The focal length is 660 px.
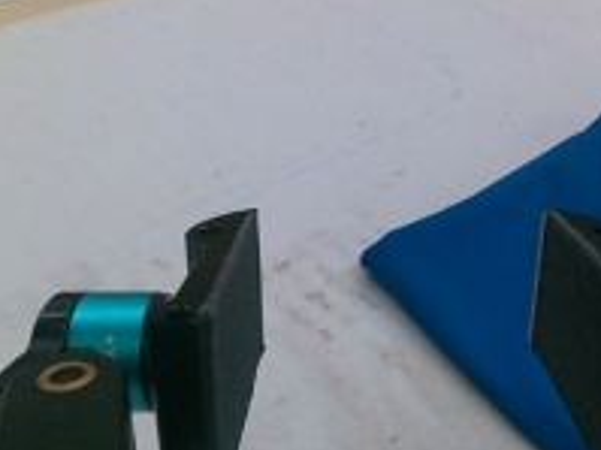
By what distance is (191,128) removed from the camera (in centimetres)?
31.6

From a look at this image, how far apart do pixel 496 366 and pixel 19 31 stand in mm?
317

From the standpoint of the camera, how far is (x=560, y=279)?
0.10 m

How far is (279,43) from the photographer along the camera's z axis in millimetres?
378

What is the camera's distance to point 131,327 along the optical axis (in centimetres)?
8.3

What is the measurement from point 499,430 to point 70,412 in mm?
167

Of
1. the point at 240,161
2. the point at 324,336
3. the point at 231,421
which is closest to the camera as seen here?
the point at 231,421

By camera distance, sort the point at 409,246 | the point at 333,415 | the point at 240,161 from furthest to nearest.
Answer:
the point at 240,161 > the point at 409,246 > the point at 333,415

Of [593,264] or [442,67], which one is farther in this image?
[442,67]

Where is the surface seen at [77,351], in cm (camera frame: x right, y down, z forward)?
(-2.5, 1.4, 7.5)

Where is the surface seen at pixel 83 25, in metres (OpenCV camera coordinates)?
(-0.123, -0.113, 0.388)

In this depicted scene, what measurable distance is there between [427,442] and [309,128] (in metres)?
0.17

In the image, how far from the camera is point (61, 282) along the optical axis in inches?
9.59

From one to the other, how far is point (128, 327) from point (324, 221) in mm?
191

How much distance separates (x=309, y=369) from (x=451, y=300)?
5.8cm

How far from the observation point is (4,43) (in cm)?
37.0

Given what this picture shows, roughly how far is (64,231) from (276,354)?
0.10 metres

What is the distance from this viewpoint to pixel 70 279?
0.805 feet

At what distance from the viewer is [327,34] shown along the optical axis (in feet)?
1.27

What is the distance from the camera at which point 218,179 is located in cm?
28.9

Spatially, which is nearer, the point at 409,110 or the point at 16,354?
the point at 16,354

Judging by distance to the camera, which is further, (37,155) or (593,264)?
(37,155)

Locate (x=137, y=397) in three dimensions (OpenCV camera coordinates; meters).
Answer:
(-0.020, 0.021, 0.082)
